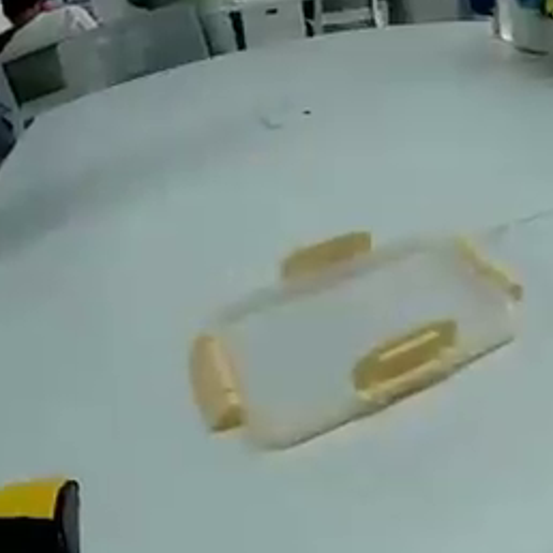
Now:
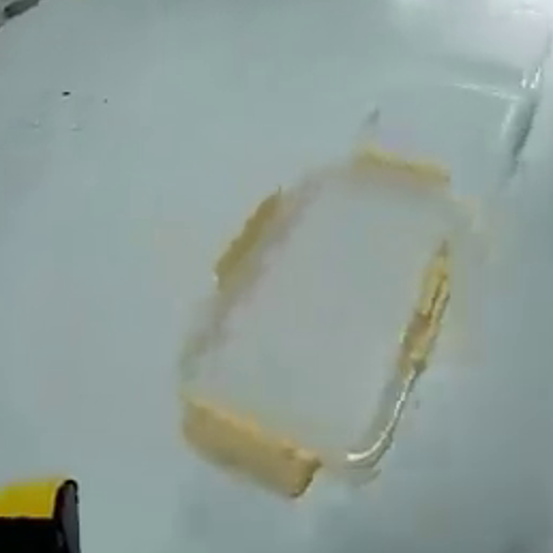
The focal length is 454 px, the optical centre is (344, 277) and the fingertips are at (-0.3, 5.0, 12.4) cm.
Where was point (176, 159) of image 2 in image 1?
[334, 189]
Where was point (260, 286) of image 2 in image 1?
[312, 297]
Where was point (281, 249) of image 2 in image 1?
[346, 279]
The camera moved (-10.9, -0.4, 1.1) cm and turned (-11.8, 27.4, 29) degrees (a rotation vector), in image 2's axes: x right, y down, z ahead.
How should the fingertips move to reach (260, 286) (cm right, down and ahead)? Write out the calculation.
Match in image 1: (312, 297)
Lens distortion: small
Without the rotation = (312, 297) rotated by (11.8, -27.4, -29) degrees = (67, 278)
Shift in x = 67 − 260 = -193 px
Pixels from centre = 67 − 344 = -277 px
Depth = (focal length × move right − pixels from centre × move ahead) ÷ shift = (454 × (-10.9) − (-277) × 1.1) ÷ (-193) = (-4948.6 − (-304.7)) ÷ (-193) = -4643.9 ÷ (-193) = 24.1 cm
Right of the camera = (x − centre x) × depth ÷ focal length = (260 − 344) × 24.1 ÷ 454 = -4.5 cm
Down from the camera = (y − centre y) × depth ÷ focal length = (286 − 277) × 24.1 ÷ 454 = 0.5 cm
From the fingertips = (right, down, depth) − fingertips = (-4.5, 0.5, 24.1) − (-0.3, 5.0, 12.4) = (-4.2, -4.5, 11.7) cm
Would the fingertips close on that exact spot? no
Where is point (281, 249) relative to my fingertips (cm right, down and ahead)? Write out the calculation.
Match in image 1: (346, 279)
Lens distortion: small
Without the rotation = (346, 279) rotated by (11.8, -27.4, -29) degrees = (93, 240)
Shift in x = 93 − 281 = -188 px
Pixels from centre = 93 − 344 = -251 px
Depth = (focal length × move right − pixels from centre × move ahead) ÷ shift = (454 × (-10.9) − (-251) × 1.1) ÷ (-188) = (-4948.6 − (-276.1)) ÷ (-188) = -4672.5 ÷ (-188) = 24.9 cm
Right of the camera = (x − centre x) × depth ÷ focal length = (281 − 344) × 24.9 ÷ 454 = -3.5 cm
Down from the camera = (y − centre y) × depth ÷ focal length = (249 − 277) × 24.9 ÷ 454 = -1.5 cm
From the fingertips = (right, down, depth) − fingertips = (-3.5, -1.5, 24.9) − (-0.3, 5.0, 12.4) = (-3.2, -6.5, 12.5) cm
Would the fingertips close on that exact spot? no
